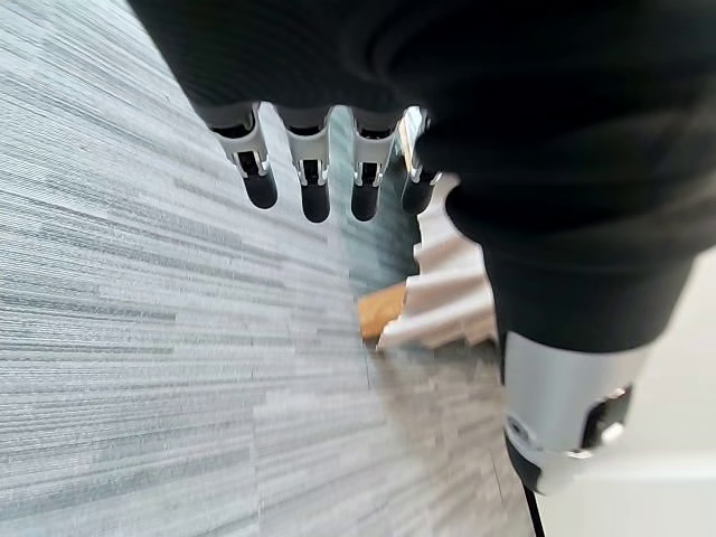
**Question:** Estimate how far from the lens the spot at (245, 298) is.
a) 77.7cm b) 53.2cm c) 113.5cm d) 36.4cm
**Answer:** a

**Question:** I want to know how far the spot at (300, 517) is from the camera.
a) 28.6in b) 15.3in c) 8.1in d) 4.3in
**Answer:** a

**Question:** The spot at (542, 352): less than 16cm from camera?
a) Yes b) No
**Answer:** a

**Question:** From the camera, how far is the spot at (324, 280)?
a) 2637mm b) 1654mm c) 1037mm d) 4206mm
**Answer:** c

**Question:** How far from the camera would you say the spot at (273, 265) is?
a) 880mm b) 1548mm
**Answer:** a

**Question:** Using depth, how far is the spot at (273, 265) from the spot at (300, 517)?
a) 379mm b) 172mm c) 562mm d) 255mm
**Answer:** c

